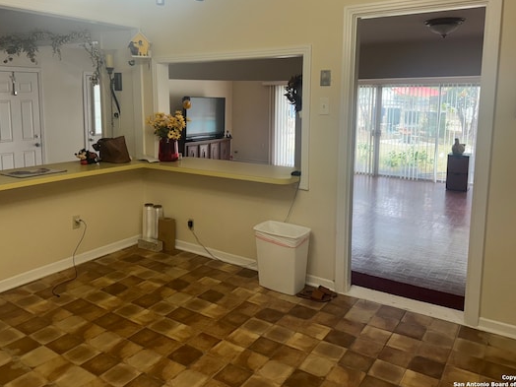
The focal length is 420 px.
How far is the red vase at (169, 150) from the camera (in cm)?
418.0
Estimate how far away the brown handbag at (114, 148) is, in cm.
401.6
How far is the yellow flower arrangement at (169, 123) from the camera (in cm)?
410.2
